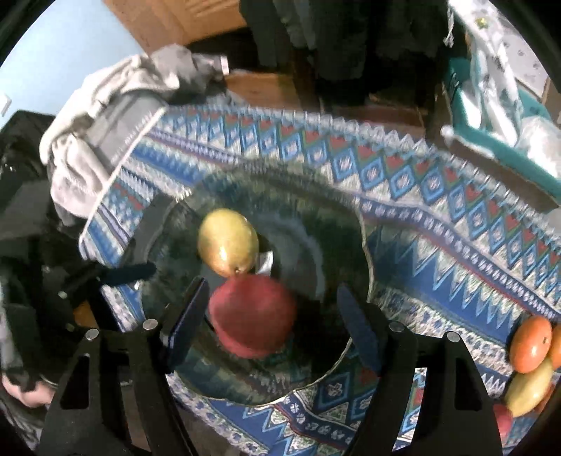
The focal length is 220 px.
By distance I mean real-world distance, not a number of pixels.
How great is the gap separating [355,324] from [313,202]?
0.134 meters

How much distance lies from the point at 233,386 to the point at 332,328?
12.0 centimetres

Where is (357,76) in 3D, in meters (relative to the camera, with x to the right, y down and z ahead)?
(0.177, -0.312, 0.343)

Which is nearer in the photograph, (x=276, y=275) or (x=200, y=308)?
(x=200, y=308)

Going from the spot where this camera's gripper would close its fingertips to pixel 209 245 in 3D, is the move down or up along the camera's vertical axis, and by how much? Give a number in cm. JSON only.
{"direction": "up", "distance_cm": 2.0}

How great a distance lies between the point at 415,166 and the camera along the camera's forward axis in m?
0.189

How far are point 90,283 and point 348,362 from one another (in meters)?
0.226

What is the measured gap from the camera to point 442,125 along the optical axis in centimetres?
29.4

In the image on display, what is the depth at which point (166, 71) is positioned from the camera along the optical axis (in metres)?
0.447

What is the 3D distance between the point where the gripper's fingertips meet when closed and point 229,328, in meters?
0.046

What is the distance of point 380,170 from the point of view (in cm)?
21.1

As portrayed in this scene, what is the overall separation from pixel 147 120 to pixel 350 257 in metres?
0.541

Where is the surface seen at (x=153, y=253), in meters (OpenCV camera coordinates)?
(-0.146, 0.032, 0.238)

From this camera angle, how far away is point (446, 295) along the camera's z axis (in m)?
0.139

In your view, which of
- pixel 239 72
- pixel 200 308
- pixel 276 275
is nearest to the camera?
pixel 200 308

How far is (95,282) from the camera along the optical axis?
13.8 cm

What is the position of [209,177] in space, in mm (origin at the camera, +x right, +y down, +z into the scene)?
(-74, -59, 247)

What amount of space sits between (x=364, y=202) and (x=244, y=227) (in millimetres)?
124

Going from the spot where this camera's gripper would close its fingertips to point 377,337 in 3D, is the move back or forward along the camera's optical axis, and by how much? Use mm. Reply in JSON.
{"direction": "back", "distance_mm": 64}

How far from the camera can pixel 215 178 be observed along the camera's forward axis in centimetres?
24.6

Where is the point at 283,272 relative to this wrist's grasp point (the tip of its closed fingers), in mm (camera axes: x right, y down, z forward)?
(11, 9, 86)

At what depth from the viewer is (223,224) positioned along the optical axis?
190mm

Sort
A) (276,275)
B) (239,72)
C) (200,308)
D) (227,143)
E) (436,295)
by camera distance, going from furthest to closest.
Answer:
(239,72) > (227,143) > (276,275) > (436,295) > (200,308)

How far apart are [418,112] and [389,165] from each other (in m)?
0.457

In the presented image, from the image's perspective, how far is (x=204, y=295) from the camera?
0.101 m

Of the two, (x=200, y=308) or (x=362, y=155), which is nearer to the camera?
(x=200, y=308)

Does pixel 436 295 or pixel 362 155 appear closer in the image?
pixel 436 295
